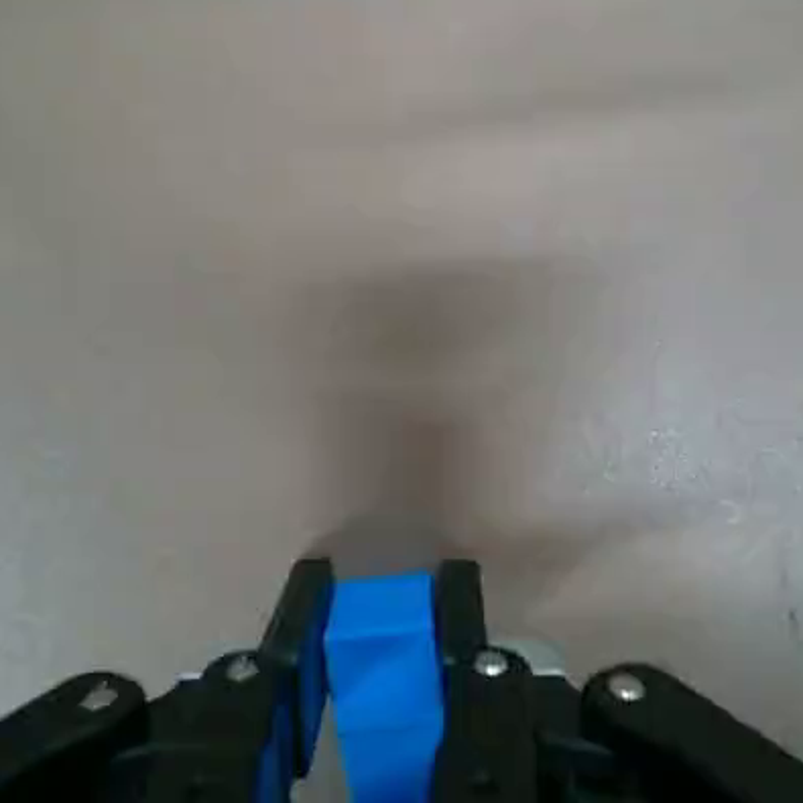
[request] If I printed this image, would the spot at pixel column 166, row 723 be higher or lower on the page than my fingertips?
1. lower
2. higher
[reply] 1
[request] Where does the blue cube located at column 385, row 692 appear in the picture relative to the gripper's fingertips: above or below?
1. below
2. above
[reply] 1
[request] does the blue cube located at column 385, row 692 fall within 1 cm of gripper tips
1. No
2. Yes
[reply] 1
